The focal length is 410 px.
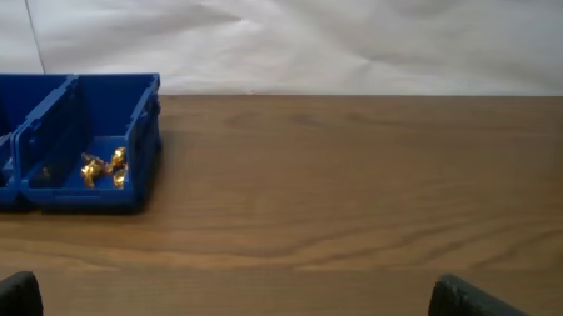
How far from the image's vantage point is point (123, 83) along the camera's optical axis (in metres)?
0.45

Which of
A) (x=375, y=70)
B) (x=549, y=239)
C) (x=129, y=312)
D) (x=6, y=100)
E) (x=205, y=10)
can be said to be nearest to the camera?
(x=129, y=312)

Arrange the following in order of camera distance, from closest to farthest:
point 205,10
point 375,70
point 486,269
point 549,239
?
point 486,269
point 549,239
point 205,10
point 375,70

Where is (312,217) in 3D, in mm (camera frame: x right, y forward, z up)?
(27, 388, -56)

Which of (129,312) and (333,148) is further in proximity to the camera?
(333,148)

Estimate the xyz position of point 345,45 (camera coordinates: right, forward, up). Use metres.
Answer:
(0.090, 0.593, 0.161)

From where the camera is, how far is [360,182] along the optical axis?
1.449 feet

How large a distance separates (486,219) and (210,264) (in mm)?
258

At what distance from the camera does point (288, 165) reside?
0.46m

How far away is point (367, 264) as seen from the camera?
341 millimetres

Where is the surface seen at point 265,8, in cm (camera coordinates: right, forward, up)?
(-2.2, 54.9, 20.3)

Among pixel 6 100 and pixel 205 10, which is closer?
pixel 6 100

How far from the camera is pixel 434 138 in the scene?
538mm

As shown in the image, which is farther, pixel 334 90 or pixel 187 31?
pixel 334 90

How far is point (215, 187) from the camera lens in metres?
0.42

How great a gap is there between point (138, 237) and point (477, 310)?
310 mm

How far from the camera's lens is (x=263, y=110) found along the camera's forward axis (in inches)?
22.83

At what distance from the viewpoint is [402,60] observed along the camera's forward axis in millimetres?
620

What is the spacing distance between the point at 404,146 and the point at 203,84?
29.6 cm

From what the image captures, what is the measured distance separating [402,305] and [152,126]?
0.28 m

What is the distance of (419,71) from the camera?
63.5 centimetres

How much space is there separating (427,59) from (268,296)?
1.517 feet

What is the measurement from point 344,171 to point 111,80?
0.926ft
